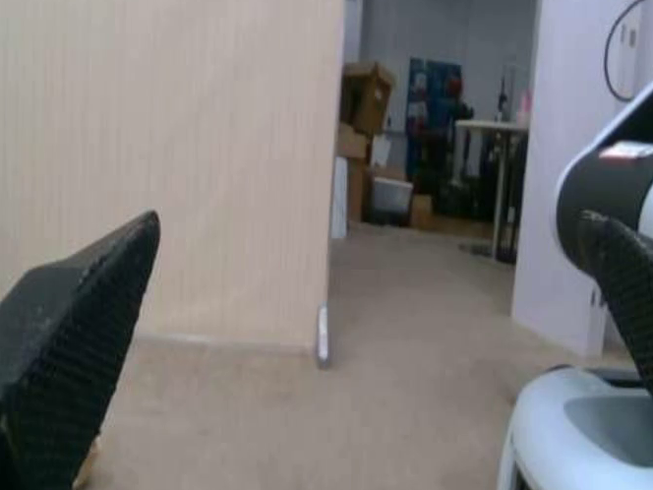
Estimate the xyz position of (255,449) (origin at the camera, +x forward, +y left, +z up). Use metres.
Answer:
(1.048, 0.153, -0.330)

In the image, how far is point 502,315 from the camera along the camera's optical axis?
2.19 m

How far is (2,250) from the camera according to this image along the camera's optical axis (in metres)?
1.51

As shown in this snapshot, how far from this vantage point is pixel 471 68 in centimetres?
616.2

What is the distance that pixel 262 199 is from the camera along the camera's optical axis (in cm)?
151.7

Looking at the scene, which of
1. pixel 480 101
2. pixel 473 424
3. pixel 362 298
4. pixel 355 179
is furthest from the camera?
pixel 480 101

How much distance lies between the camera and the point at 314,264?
156.6cm

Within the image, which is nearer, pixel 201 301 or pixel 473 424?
pixel 473 424

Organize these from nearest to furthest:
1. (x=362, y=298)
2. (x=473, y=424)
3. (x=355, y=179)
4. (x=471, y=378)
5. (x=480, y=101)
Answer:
(x=473, y=424)
(x=471, y=378)
(x=362, y=298)
(x=355, y=179)
(x=480, y=101)

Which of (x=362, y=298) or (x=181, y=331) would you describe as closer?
(x=181, y=331)

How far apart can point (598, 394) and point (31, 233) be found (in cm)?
156.4

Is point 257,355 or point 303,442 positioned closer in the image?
point 303,442

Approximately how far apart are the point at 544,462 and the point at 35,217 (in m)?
1.50

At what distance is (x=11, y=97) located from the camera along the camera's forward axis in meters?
1.42

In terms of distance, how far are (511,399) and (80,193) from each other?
138.4cm

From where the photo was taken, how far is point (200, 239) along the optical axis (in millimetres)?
1533

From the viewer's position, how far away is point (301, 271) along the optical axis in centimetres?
156.9

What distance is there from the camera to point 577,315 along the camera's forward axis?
175.1cm

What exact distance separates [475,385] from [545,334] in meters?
0.62

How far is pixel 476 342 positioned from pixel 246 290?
884 millimetres

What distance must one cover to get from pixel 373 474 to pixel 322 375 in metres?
0.44

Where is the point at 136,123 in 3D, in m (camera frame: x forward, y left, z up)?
(1.453, 0.582, 0.280)

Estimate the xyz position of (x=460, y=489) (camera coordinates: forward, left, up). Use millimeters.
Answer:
(978, -273, -371)
